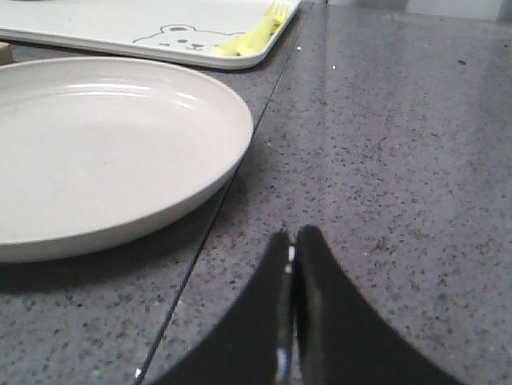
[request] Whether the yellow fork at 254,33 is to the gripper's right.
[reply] No.
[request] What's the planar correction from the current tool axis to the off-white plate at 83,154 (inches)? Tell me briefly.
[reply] It's 4.8 inches left and 1.6 inches down.
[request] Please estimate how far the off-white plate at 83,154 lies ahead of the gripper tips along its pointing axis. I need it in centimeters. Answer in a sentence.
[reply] Depth-wise, along the approach, the off-white plate at 83,154 lies in front of the fingers by 16.3 centimeters.
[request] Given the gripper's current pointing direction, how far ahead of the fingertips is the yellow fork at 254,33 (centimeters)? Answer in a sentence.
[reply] The axial distance from the jaws to the yellow fork at 254,33 is 37.8 centimeters.
